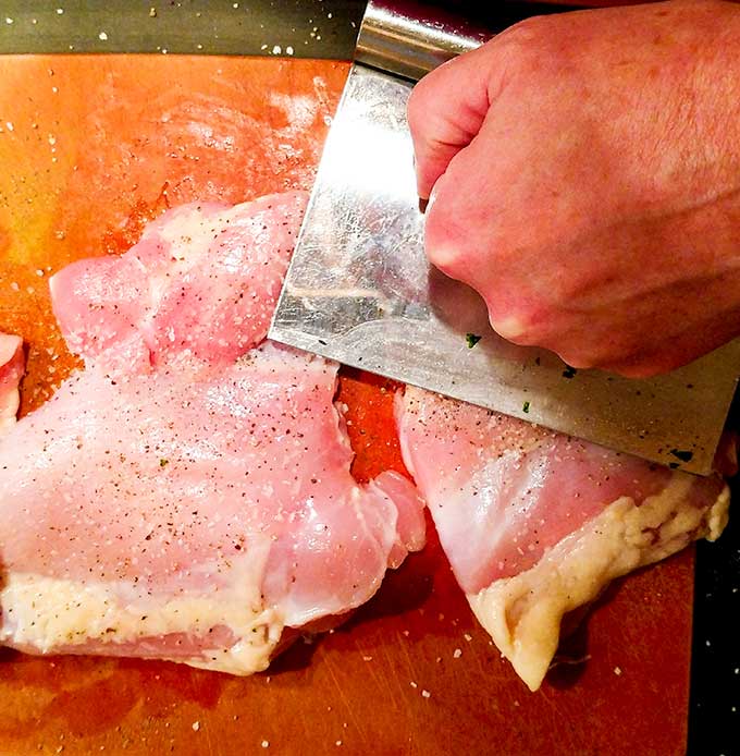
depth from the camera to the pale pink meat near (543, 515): 38.0 cm
